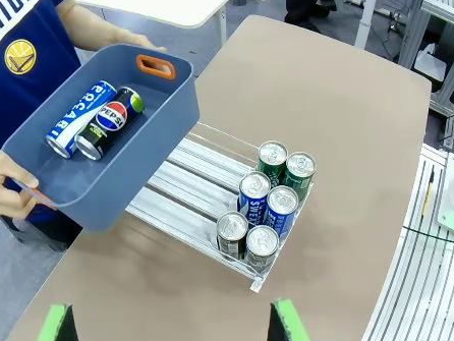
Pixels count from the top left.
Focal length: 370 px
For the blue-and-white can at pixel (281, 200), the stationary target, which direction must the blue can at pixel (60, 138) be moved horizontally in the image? right
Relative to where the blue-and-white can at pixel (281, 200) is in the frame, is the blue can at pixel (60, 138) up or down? up
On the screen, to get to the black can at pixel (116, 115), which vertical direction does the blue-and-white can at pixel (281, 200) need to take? up
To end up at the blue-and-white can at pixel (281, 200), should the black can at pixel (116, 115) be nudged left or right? right
